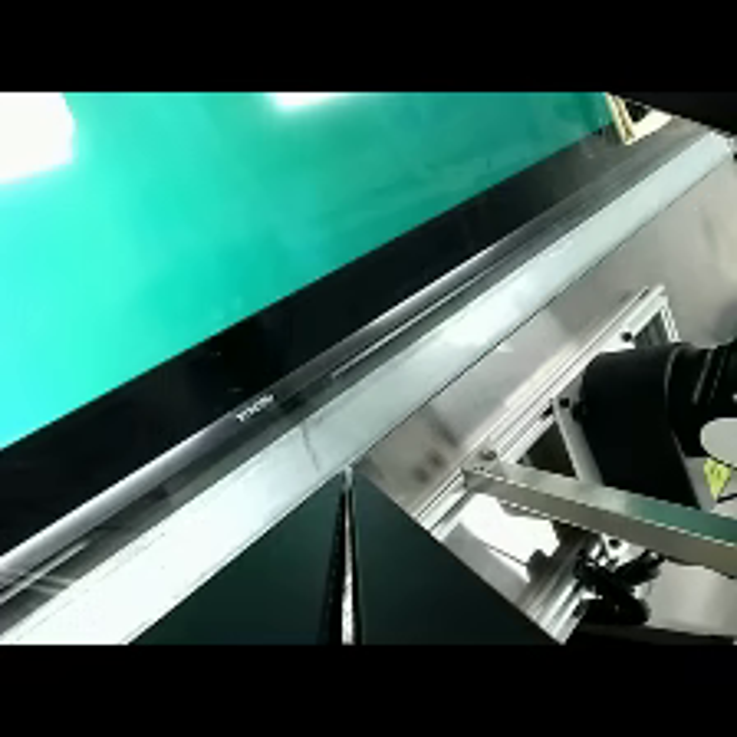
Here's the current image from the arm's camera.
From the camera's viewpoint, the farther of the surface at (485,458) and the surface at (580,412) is the surface at (580,412).
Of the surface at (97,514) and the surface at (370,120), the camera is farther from the surface at (370,120).
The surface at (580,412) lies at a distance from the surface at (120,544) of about 389 millimetres.
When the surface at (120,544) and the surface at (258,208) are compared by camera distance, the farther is the surface at (258,208).
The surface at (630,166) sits 827 millimetres from the camera.
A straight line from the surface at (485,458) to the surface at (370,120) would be 255 millimetres long.
